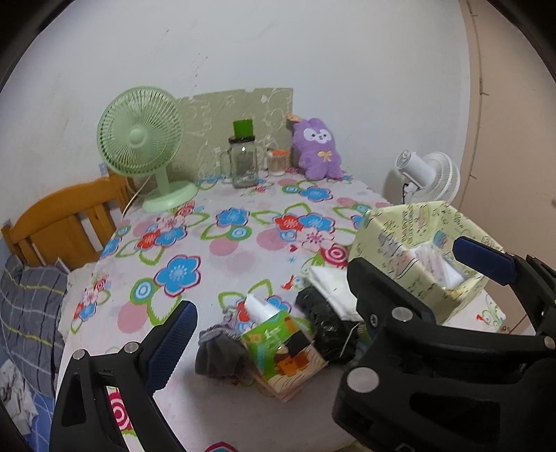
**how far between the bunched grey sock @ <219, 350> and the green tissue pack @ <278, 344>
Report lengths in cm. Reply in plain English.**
About 5.7 centimeters apart.

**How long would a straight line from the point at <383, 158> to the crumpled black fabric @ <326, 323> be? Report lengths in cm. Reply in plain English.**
83.6 centimeters or so.

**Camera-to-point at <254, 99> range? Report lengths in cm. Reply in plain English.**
I'd estimate 55.9 centimeters.

